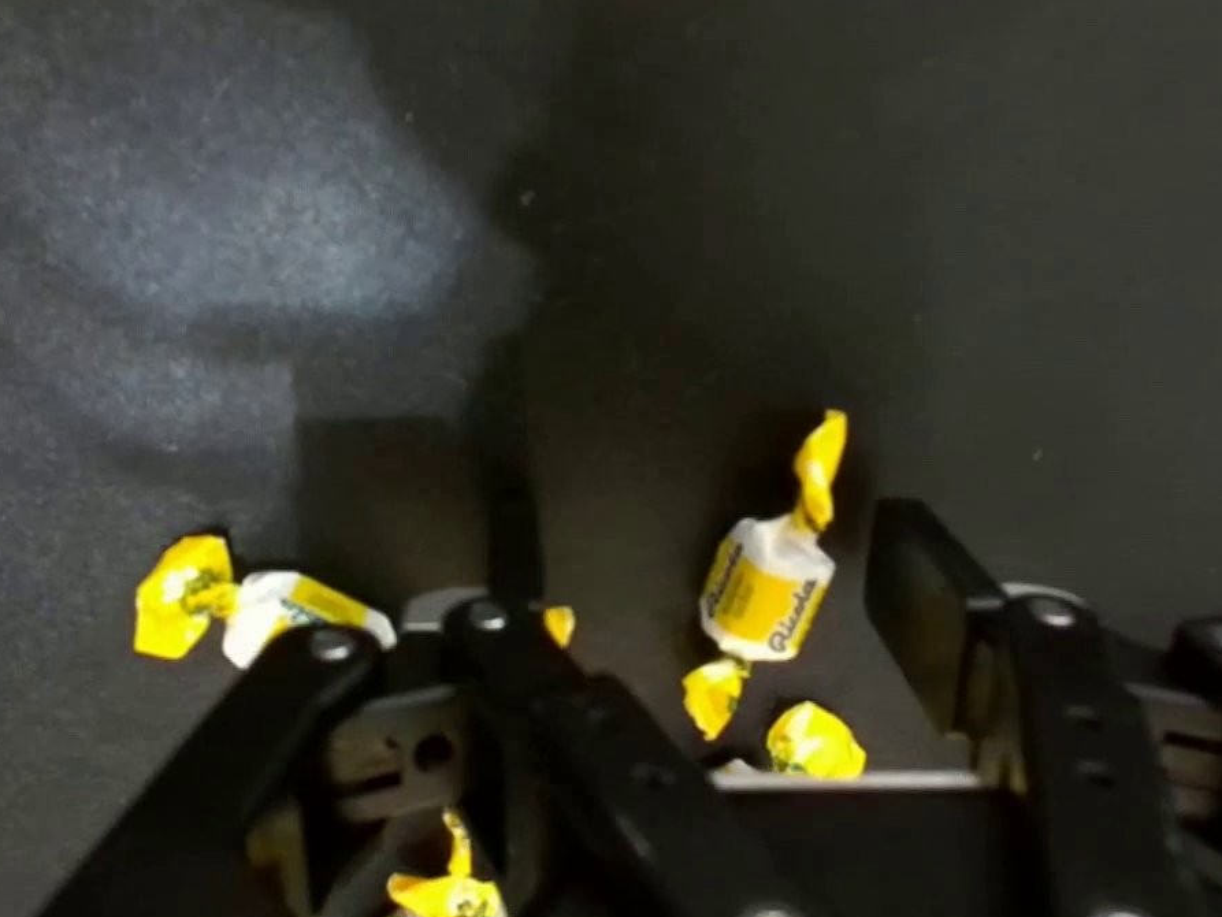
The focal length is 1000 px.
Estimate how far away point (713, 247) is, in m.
0.157
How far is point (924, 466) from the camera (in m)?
0.174
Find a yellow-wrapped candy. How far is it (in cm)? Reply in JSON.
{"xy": [810, 742], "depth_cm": 18.7}
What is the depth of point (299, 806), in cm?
9.4
